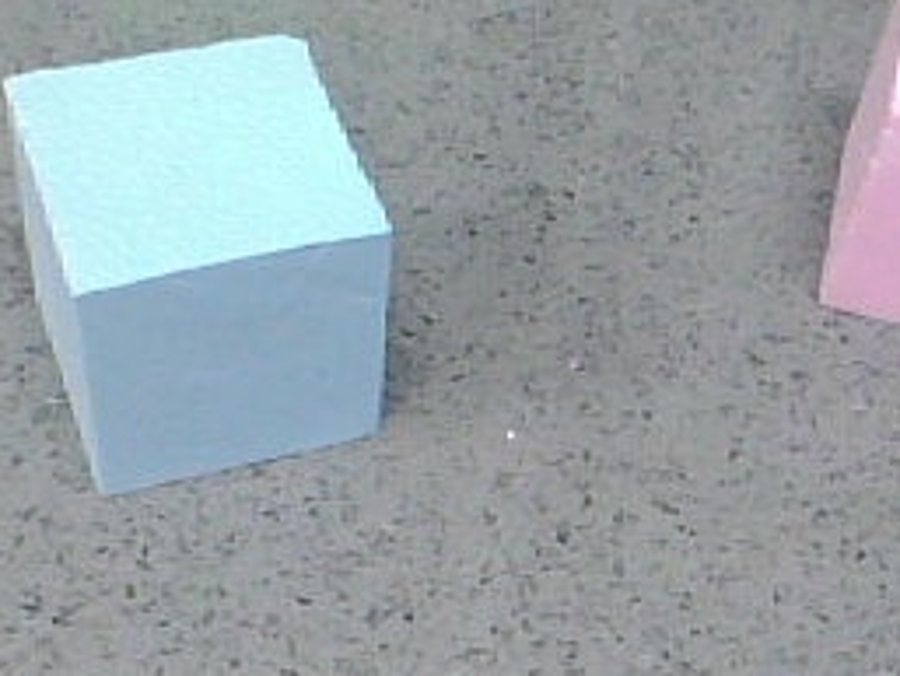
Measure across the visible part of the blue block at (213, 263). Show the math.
Real size ≈ 8.2 cm
Edge pixels: (171, 52), (253, 461)
Size in pixels = √((253 - 171)² + (461 - 52)²) = 417 px
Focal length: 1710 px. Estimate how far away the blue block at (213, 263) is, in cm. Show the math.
Distance = focal length × real size / size in pixels = 1710 × 8.2 / 417 = 33.6 cm
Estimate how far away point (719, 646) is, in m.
0.341
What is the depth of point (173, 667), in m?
0.325
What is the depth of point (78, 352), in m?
0.313
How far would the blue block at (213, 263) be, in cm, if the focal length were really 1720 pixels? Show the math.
Distance = focal length × real size / size in pixels = 1720 × 8.2 / 417 = 33.8 cm
